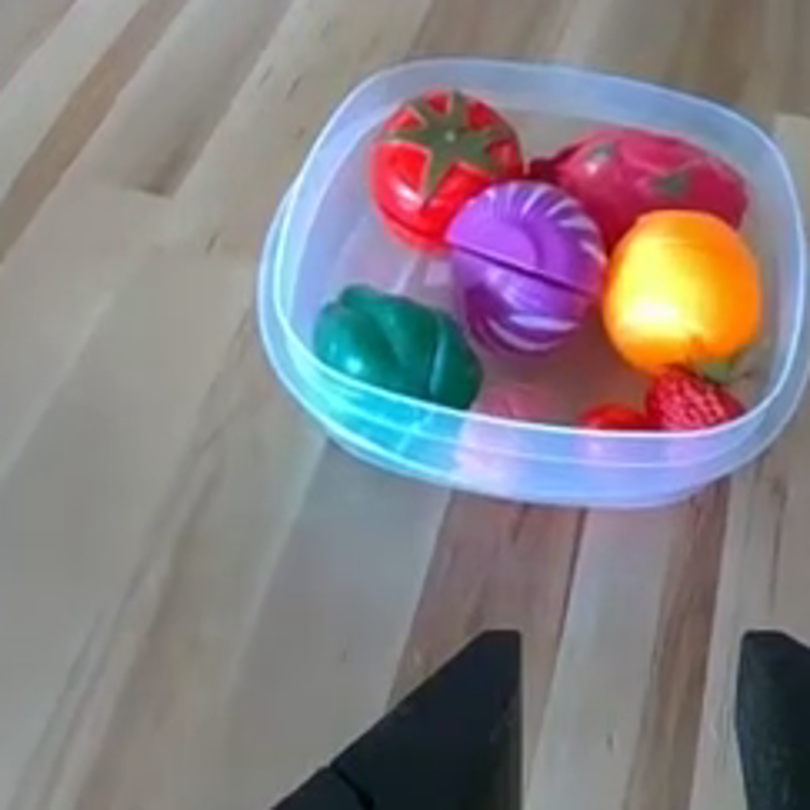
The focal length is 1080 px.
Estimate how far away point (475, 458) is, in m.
0.311
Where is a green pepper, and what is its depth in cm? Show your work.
Location: (391, 341)
Opposite edges: (318, 318), (482, 373)
Apparent span = √((482 − 318)² + (373 − 318)²) = 173 px
True span ≈ 5.1 cm
Distance = focal length × true span ÷ apparent span = 1080 × 5.1 ÷ 173 = 31.8 cm
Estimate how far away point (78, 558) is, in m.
0.309
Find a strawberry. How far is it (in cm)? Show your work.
Location: (688, 405)
Opposite edges: (648, 400), (735, 400)
Apparent span = 735 − 648 = 87 px
True span ≈ 2.6 cm
Distance = focal length × true span ÷ apparent span = 1080 × 2.6 ÷ 87 = 32.3 cm
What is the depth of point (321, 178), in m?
0.354
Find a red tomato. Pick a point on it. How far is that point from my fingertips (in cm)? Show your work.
Where the fingertips would meet: at (652, 688), depth ≈ 11.0 cm
Red tomato: at (451, 145), depth ≈ 35.4 cm
Forward = object depth − fingertip depth = 35.4 − 11.0 = 24.4 cm
Right of the fingertips ≈ -4.3 cm
Down from the fingertips ≈ -13.5 cm
Distance = √(forward² + right² + down²) = √(24.4² + (-4.3)² + (-13.5)²) = 28.2 cm
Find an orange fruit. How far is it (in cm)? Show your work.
Location: (681, 291)
Opposite edges: (681, 211), (681, 365)
Apparent span = 365 − 211 = 154 px
True span ≈ 4.8 cm
Distance = focal length × true span ÷ apparent span = 1080 × 4.8 ÷ 154 = 33.7 cm
